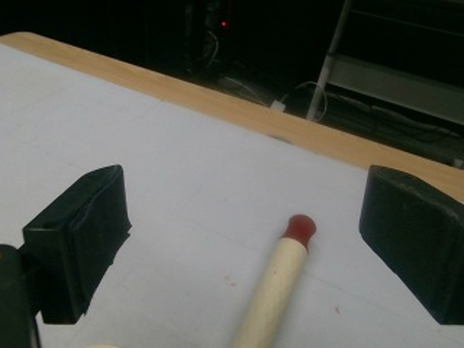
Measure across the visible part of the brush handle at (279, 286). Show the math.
Physical size ~ 2.1 cm
Opposite edges: (262, 278), (292, 292)
Apparent size = sqrt((292 - 262)**2 + (292 - 278)**2) = 33 px
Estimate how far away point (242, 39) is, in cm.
184.3
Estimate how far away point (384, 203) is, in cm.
8.7
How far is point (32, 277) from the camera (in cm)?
6.3
